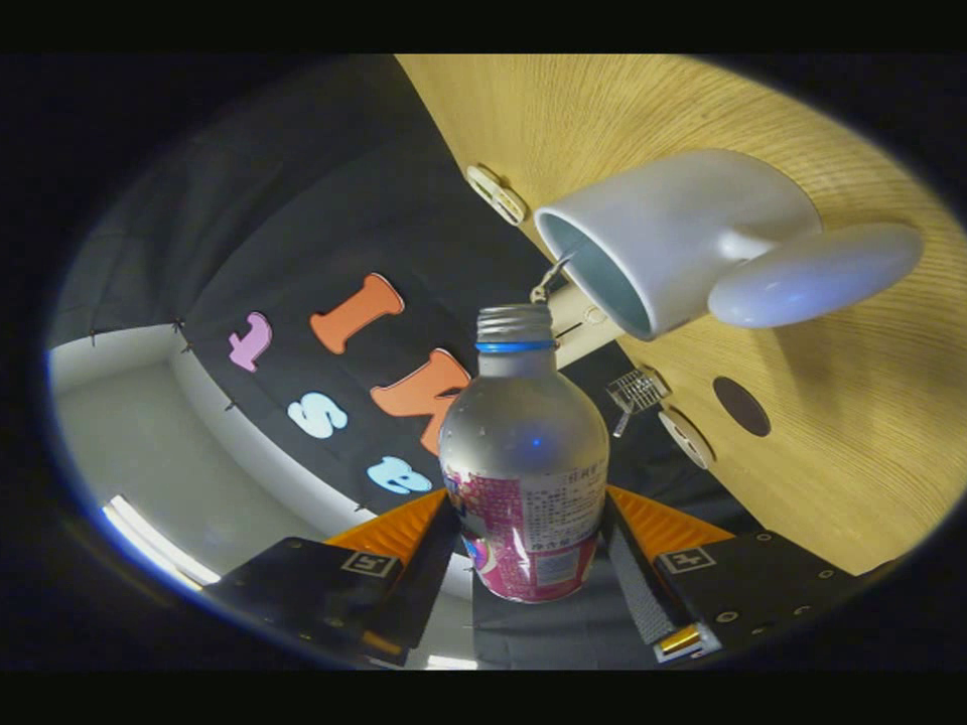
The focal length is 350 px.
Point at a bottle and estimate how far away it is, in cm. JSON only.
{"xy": [524, 449], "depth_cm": 9.8}
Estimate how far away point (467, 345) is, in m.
0.701
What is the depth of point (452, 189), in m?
0.539
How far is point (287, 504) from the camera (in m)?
1.154
